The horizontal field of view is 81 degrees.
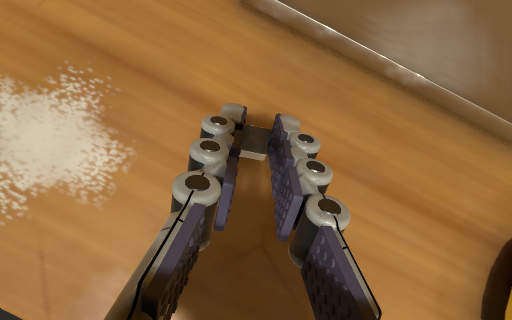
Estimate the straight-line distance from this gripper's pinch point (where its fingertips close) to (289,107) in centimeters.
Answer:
7.9

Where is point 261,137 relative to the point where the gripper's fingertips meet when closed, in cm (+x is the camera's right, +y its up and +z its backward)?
(0.2, 0.4, -1.5)

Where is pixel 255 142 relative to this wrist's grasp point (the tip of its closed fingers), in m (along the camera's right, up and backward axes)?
(-0.001, 0.001, -0.013)

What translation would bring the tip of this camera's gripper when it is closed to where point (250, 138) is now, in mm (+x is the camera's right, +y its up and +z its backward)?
(-4, 4, -14)

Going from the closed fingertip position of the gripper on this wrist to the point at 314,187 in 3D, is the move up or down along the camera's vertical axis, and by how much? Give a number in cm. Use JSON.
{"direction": "down", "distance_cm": 1.8}

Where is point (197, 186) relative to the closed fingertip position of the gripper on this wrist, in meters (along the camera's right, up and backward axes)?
(-0.018, -0.016, 0.059)

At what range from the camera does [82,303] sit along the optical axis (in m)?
0.16

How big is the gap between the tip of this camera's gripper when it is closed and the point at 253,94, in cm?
7.8

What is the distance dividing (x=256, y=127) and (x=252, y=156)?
0.054ft

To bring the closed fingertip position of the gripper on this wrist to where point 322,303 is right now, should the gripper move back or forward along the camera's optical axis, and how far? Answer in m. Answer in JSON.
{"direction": "back", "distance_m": 0.066}

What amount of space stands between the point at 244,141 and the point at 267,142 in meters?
0.01

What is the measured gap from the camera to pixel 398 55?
246 millimetres

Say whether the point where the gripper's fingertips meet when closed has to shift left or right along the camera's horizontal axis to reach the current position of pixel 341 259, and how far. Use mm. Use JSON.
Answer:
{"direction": "right", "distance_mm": 22}

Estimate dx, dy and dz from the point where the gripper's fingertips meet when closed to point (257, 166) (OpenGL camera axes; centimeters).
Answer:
(0.0, -1.3, -5.2)

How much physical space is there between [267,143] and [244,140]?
0.01m

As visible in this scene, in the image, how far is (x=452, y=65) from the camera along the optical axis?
252 mm

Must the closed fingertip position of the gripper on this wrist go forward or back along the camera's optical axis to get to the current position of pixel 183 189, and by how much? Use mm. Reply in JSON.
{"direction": "back", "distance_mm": 61}

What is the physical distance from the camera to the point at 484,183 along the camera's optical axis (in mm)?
227

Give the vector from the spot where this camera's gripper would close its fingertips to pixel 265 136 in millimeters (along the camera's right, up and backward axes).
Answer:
(5, 5, -15)

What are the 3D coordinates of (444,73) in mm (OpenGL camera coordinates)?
(157, 72, -248)
